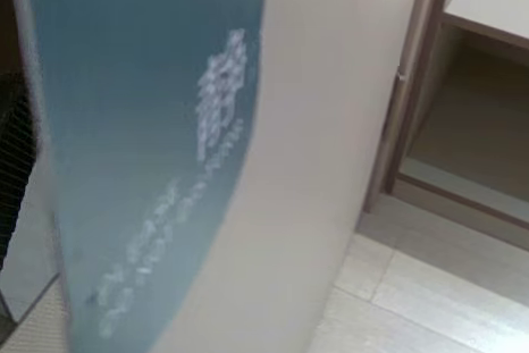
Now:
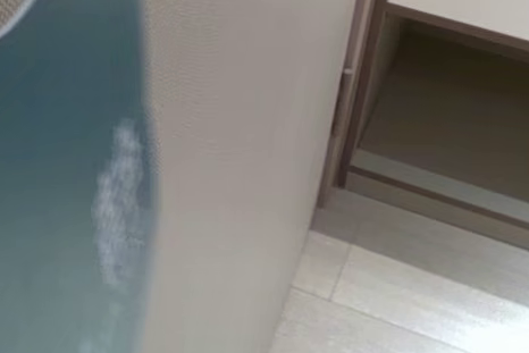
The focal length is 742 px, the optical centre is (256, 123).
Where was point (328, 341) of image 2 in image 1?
[366, 340]
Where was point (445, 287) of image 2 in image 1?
[485, 298]
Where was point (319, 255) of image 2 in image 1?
[362, 258]
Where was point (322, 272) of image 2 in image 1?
[364, 274]
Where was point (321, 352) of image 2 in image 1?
[358, 351]
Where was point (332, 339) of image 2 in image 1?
[369, 340]
